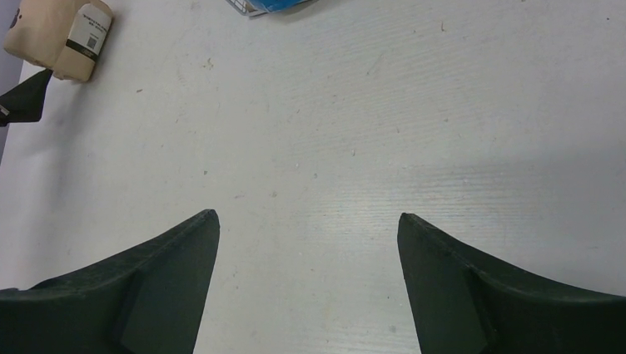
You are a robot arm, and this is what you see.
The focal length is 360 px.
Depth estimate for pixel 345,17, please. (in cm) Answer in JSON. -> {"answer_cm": 32.1}
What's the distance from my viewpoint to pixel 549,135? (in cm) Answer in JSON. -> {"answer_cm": 22.2}
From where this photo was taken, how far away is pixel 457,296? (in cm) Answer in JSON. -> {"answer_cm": 9.0}
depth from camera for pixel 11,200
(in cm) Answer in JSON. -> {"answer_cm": 59.9}
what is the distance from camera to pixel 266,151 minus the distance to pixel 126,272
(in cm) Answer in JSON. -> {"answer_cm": 25.4}
